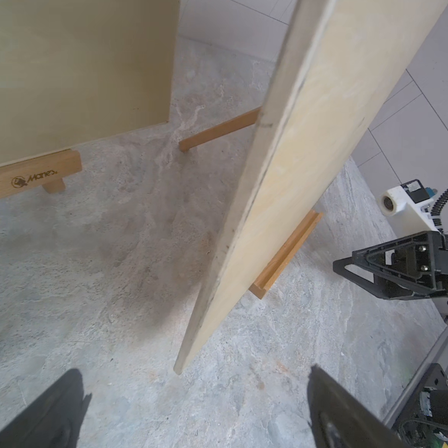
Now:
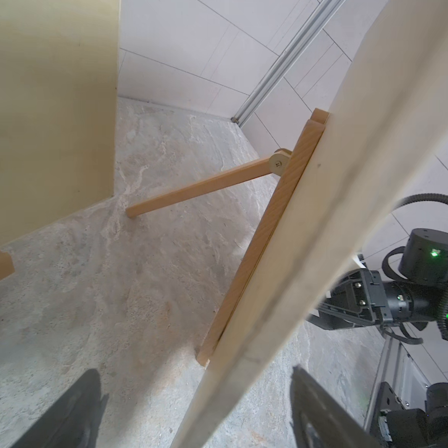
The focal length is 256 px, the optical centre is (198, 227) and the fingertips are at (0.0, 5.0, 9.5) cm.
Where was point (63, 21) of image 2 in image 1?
out of view
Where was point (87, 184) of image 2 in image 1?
[145, 103]
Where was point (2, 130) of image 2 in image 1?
[77, 30]
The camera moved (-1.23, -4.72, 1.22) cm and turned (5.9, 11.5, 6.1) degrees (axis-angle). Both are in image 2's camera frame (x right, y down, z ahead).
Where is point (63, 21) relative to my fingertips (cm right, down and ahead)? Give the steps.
Match in image 1: out of view, so can't triangulate
Depth ≈ 17.7 cm
Right of the camera ≈ -9.3 cm
Down from the camera ≈ -13.4 cm
Offset = (right, down, depth) - fingertips = (-9.3, -13.4, 17.7) - (0.0, 5.0, 9.5) = (-9.3, -18.4, 8.2) cm
Between the fingers? no
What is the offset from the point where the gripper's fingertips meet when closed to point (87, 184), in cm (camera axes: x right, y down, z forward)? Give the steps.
Match in image 1: (145, 103)
Lens distortion: small, but non-square pixels can throw off triangulation
Depth ≈ 26.1 cm
Right of the camera ≈ -11.3 cm
Down from the camera ≈ -4.2 cm
Offset = (right, down, depth) - fingertips = (-11.3, -4.2, 26.1) - (0.0, 5.0, 9.5) = (-11.3, -9.2, 16.6) cm
Between the fingers? no
